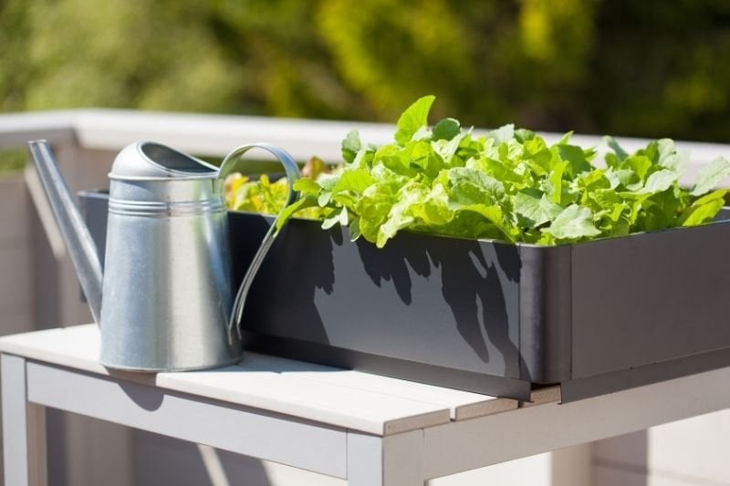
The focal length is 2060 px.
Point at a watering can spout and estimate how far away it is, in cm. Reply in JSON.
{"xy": [70, 226], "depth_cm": 257.5}
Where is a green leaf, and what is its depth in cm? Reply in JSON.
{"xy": [573, 224], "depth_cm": 224.2}
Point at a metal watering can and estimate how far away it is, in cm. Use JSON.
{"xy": [161, 257], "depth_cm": 242.1}
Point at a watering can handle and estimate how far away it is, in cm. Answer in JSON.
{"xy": [271, 231], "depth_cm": 240.3}
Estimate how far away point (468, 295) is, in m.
2.271
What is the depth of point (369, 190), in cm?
233.2
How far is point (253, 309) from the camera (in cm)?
250.9
